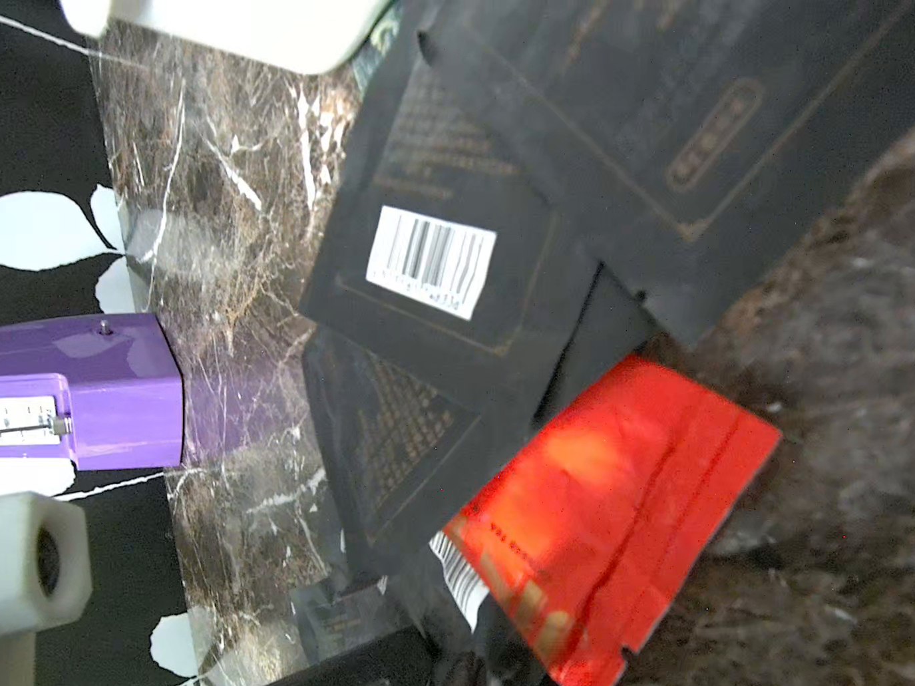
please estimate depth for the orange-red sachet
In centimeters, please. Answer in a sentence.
In camera coordinates, the orange-red sachet has a depth of 8.1 cm.
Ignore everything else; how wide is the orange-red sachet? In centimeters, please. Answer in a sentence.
Side to side, the width of the orange-red sachet is about 3.7 cm.
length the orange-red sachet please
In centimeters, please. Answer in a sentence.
Lengthwise, the orange-red sachet comes in at around 5.6 cm.
